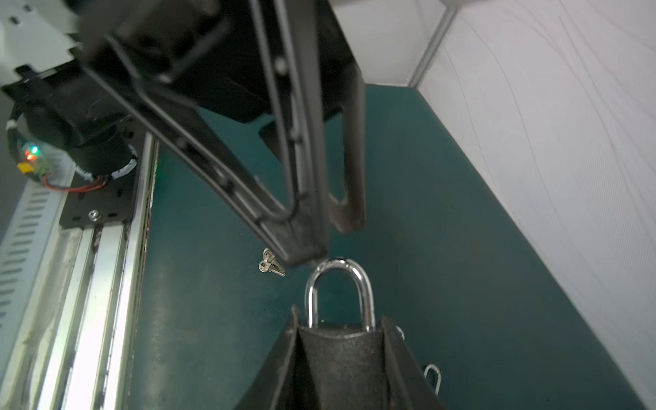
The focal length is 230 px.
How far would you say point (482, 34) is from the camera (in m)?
0.598

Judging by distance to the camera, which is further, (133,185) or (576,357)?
(576,357)

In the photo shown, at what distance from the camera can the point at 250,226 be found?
0.238 feet

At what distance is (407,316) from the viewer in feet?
1.165

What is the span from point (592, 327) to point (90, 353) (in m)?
0.784

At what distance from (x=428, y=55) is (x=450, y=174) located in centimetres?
40.0

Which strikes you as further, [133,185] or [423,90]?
[423,90]

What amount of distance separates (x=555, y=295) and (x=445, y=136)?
436 millimetres

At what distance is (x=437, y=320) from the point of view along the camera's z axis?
1.197ft

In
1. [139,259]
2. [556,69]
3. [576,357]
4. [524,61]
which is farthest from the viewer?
[524,61]

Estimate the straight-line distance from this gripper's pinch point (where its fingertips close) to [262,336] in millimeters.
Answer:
245

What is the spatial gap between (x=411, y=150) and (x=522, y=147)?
24.7cm

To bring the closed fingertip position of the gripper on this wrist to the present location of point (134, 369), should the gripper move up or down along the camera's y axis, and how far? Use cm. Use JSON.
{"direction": "down", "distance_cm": 11.9}

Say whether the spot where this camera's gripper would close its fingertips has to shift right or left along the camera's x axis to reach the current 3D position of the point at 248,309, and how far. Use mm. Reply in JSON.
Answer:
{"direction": "left", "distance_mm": 119}

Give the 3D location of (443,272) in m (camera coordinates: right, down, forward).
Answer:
(0.188, 0.126, 0.419)

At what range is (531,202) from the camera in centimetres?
52.9

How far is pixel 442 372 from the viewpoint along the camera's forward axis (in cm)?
32.6

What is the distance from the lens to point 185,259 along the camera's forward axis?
312 millimetres

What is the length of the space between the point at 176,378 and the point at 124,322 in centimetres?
8.6

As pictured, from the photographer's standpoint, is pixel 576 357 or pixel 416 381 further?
pixel 576 357

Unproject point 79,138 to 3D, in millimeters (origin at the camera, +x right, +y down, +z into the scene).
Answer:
(-298, -63, 263)

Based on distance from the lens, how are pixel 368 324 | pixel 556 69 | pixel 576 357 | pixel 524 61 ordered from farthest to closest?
pixel 524 61 > pixel 556 69 > pixel 576 357 > pixel 368 324

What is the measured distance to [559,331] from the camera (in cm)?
41.9

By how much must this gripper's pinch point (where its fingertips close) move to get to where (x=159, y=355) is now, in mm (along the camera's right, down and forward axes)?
(-199, 112, 159)

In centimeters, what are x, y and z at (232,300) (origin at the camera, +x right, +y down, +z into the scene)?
(-14.1, 12.6, 30.1)

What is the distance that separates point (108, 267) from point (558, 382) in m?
0.665

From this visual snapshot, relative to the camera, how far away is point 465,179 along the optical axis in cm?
59.4
